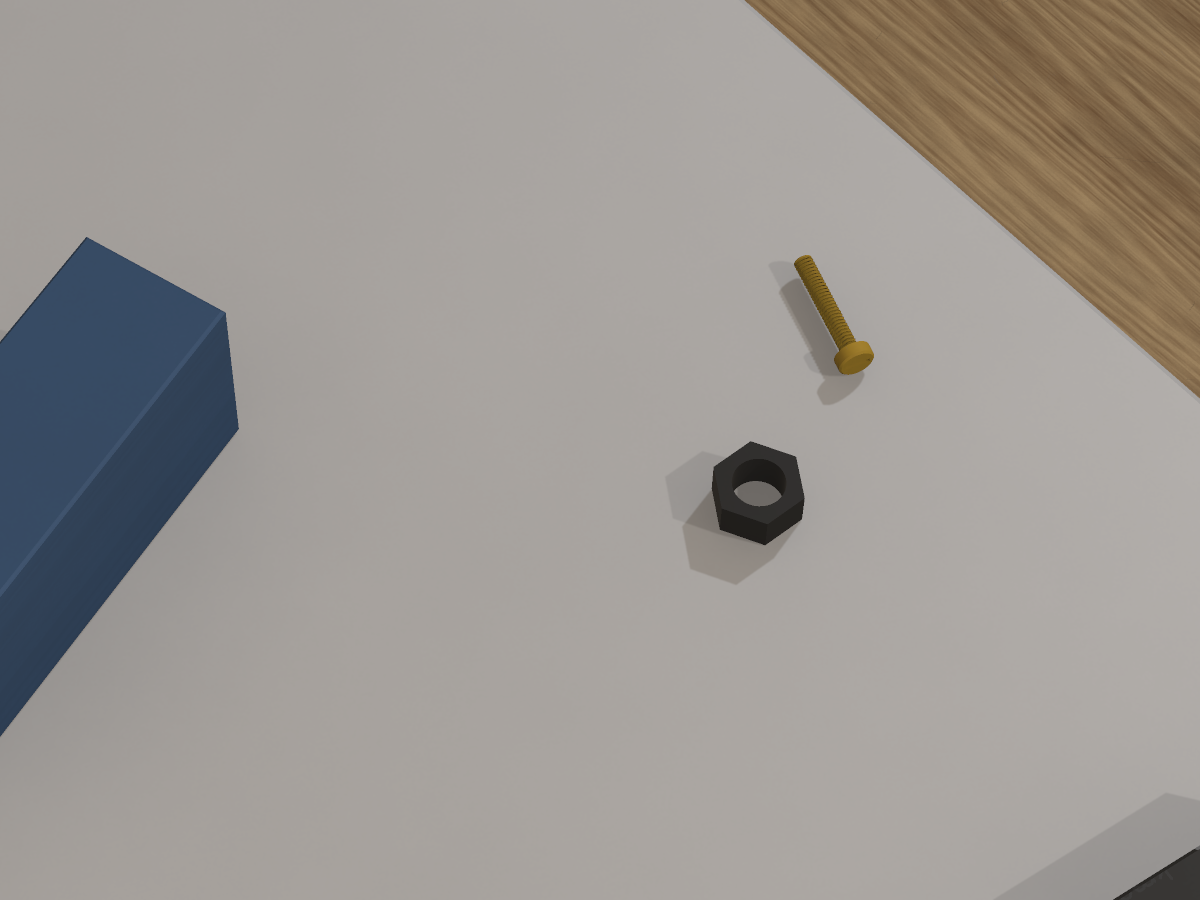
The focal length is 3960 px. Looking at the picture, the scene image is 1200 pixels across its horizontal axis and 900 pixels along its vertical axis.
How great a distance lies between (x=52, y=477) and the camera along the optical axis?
712 mm

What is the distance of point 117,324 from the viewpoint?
72.9cm

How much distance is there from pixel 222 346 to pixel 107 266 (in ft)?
0.09

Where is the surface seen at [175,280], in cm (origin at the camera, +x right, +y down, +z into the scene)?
(-8.4, -3.4, 78.5)

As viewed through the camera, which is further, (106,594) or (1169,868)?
(106,594)

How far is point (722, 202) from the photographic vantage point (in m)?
0.80

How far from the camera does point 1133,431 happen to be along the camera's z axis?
0.77 metres

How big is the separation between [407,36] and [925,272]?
0.12 metres

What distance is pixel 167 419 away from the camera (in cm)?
73.1

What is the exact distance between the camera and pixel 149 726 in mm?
735

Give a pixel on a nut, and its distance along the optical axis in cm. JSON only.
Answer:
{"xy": [762, 470], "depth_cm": 76.1}

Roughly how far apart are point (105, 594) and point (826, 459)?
14.1 cm

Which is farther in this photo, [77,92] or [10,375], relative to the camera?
[77,92]

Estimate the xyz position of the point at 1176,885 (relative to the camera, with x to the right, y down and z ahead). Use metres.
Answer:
(0.101, 0.076, 0.692)

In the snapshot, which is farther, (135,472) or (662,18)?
(662,18)

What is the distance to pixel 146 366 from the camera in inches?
28.51

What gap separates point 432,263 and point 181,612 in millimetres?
91

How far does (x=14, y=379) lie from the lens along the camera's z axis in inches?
28.43
